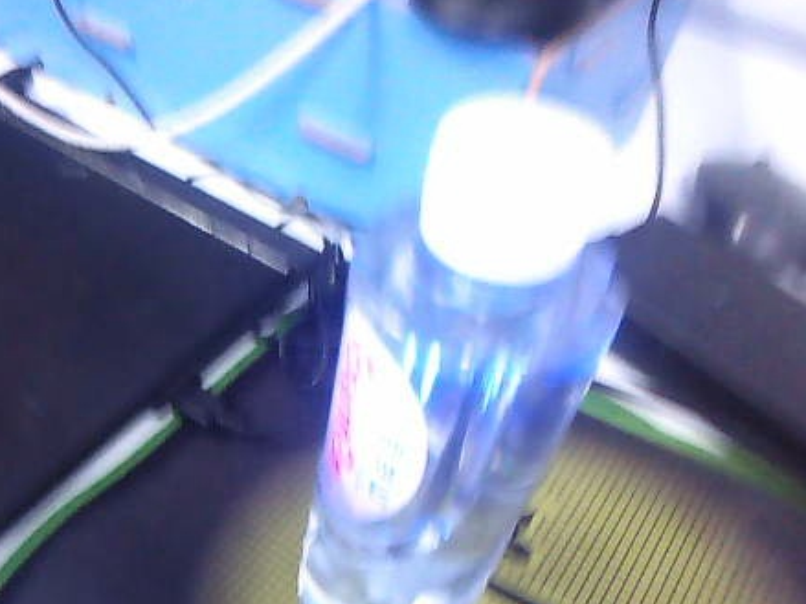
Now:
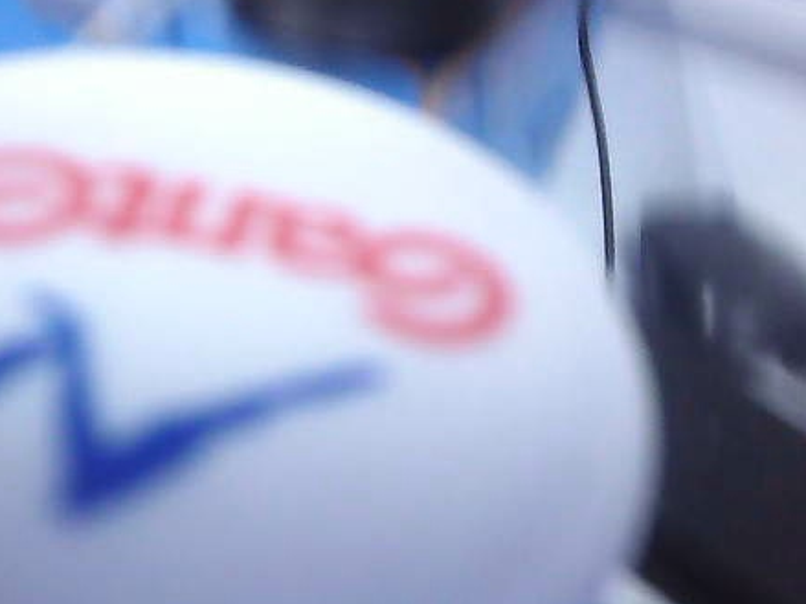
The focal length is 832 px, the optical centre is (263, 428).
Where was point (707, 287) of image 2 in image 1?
[743, 215]
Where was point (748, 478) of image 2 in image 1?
[745, 331]
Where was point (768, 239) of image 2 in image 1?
[795, 184]
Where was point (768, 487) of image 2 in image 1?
[758, 337]
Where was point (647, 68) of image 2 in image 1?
[709, 51]
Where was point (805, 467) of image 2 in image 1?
[788, 327]
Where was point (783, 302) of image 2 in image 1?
[798, 227]
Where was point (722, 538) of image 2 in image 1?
[720, 364]
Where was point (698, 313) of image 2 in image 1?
[731, 230]
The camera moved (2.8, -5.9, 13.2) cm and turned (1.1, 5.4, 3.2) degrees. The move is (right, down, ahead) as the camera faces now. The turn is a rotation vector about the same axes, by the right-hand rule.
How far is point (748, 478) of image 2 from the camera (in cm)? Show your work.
Same point in image 1: (745, 331)
Lens distortion: small
Corrected for the turn = (745, 331) rotated by (-1.1, -5.4, -3.2) degrees = (639, 328)
Disparity in y = 328 - 478 = -150 px
Pixels from centre = 328 - 428 = -100 px
Depth = (focal length * move down - pixels from centre * move ahead) / disparity = (832 * (-5.9) - (-100) * 13.2) / (-150) = (-4908.8 - (-1320)) / (-150) = -3588.8 / (-150) = 23.9 cm
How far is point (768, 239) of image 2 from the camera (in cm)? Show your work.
Same point in image 1: (795, 184)
Lens distortion: small
Corrected for the turn = (795, 184) rotated by (-1.1, -5.4, -3.2) degrees = (675, 188)
Disparity in x = 675 - 768 = -93 px
Pixels from centre = 675 - 263 = 412 px
Depth = (focal length * move right - pixels from centre * move ahead) / disparity = (832 * 2.8 - 412 * 13.2) / (-93) = (2329.6 - 5438.4) / (-93) = -3108.8 / (-93) = 33.4 cm
